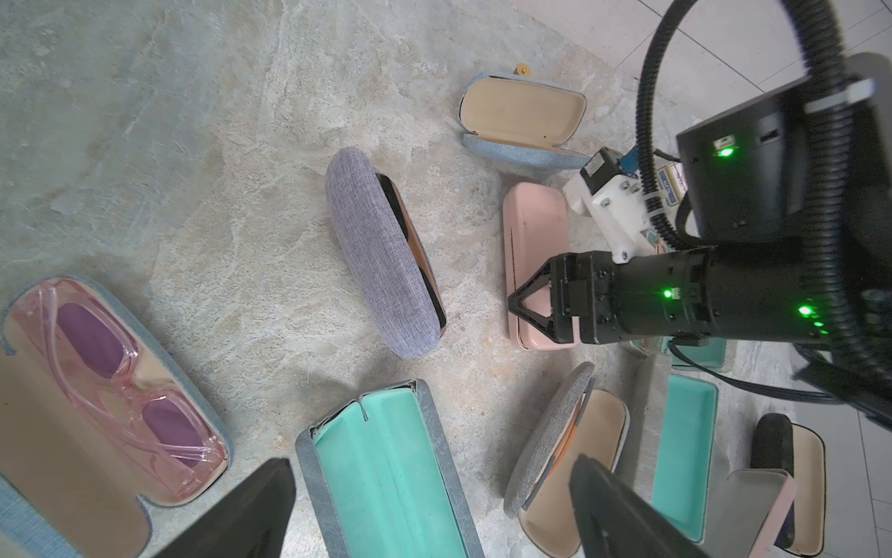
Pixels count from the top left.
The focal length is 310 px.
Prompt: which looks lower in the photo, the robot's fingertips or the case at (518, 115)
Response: the robot's fingertips

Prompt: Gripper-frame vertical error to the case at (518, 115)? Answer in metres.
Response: 0.095m up

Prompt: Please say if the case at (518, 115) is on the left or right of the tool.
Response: right

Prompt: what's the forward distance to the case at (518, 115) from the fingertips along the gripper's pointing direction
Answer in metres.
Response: 0.344m

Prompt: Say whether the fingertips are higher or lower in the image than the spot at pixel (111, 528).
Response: higher

